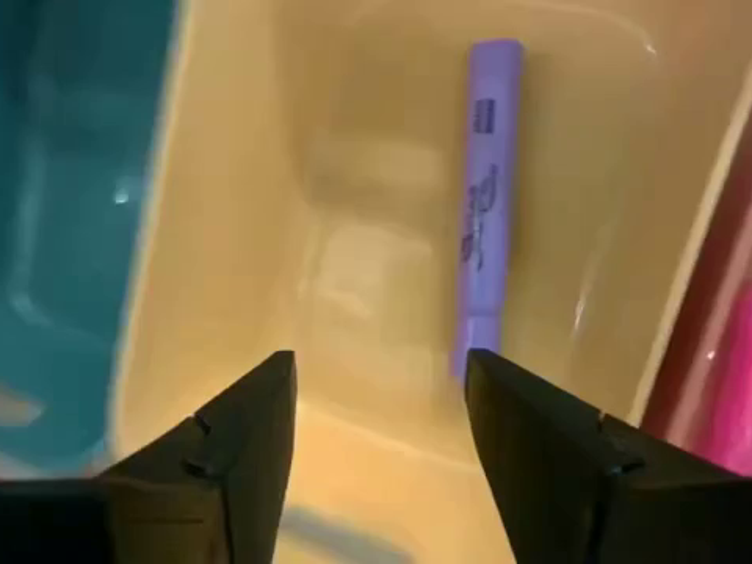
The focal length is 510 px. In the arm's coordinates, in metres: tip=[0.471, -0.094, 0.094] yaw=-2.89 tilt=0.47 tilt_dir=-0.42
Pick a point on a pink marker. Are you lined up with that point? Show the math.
Pink marker: at (740, 376)
Where the gripper would land: (449, 316)
Gap right in the image ~ 0.094 m
Gap up in the image ~ -0.016 m
Image right, in the arm's axes = (cos(yaw), sin(yaw)) = (cos(-2.89), sin(-2.89)) = (-0.969, -0.249)
Image up, in the arm's axes = (-sin(yaw), cos(yaw)) = (0.249, -0.969)
Move = gap right * image right + gap up * image up = 0.094 * (-0.969, -0.249) + (-0.016) * (0.249, -0.969) = (-0.095, -0.008) m
New position = tip + move = (0.471, -0.094) + (-0.095, -0.008) = (0.376, -0.102) m
Distance to move = sqrt((-0.095)**2 + (-0.008)**2) = 0.095 m
Lined up (within 0.02 m)? 0.095 >= 0.02, so no
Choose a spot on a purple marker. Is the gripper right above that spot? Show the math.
Purple marker: at (486, 204)
Where the gripper would land: (449, 316)
Gap right in the image ~ 0.014 m
Gap up in the image ~ 0.041 m
Image right, in the arm's axes = (cos(yaw), sin(yaw)) = (cos(-2.89), sin(-2.89)) = (-0.969, -0.249)
Image up, in the arm's axes = (-sin(yaw), cos(yaw)) = (0.249, -0.969)
Move = gap right * image right + gap up * image up = 0.014 * (-0.969, -0.249) + 0.041 * (0.249, -0.969) = (-0.003, -0.043) m
New position = tip + move = (0.471, -0.094) + (-0.003, -0.043) = (0.468, -0.137) m
Distance to move = sqrt((-0.003)**2 + (-0.043)**2) = 0.043 m
Lined up (within 0.02 m)? 0.043 >= 0.02, so no
